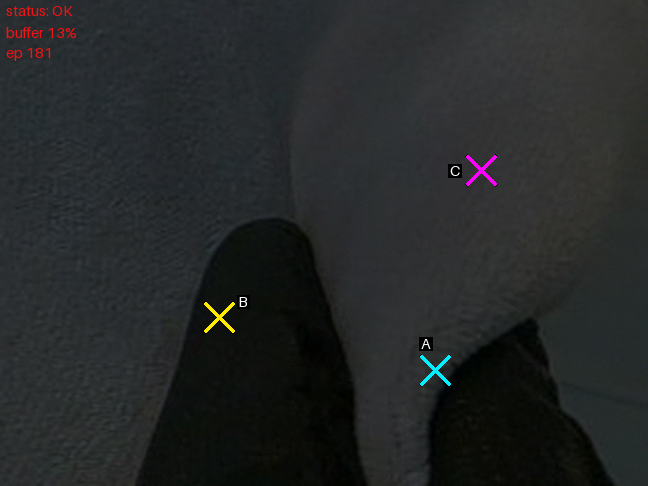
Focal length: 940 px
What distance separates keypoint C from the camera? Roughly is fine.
8 centimetres
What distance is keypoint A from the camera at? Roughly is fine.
7 centimetres
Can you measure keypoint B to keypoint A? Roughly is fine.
2 centimetres
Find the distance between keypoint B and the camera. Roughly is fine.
8 centimetres
